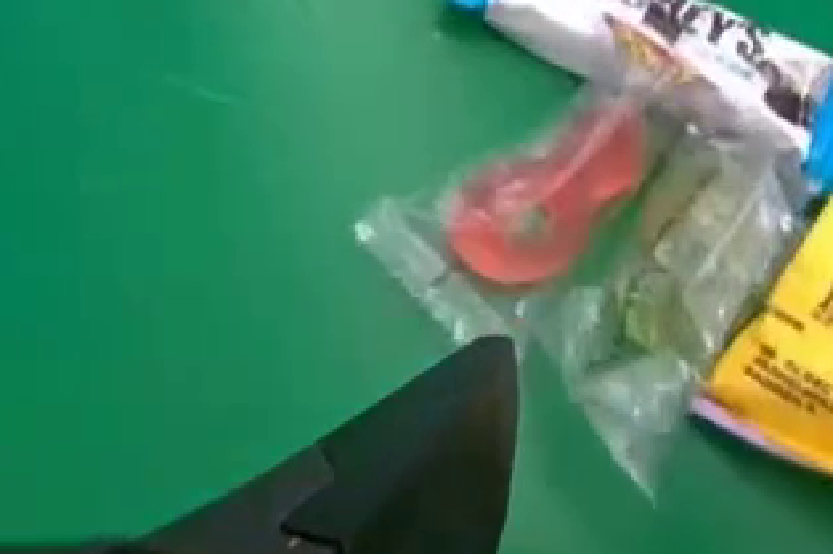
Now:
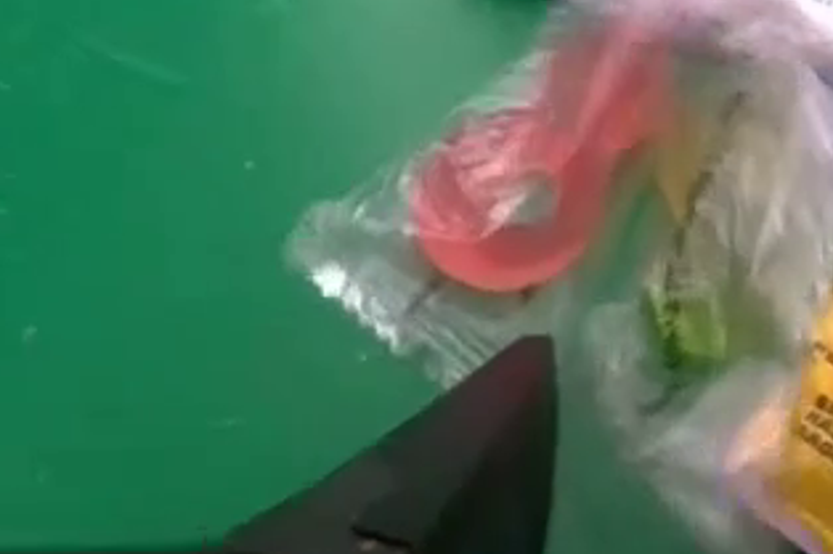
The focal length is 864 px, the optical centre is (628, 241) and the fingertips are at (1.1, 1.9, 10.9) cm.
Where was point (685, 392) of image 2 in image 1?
[622, 362]
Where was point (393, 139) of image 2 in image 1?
[408, 158]
